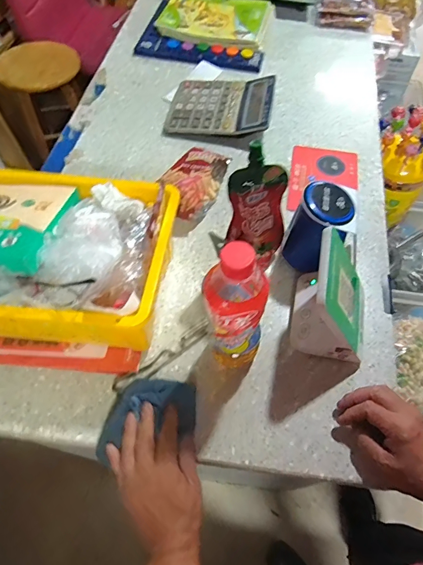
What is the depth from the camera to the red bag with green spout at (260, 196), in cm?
49.1
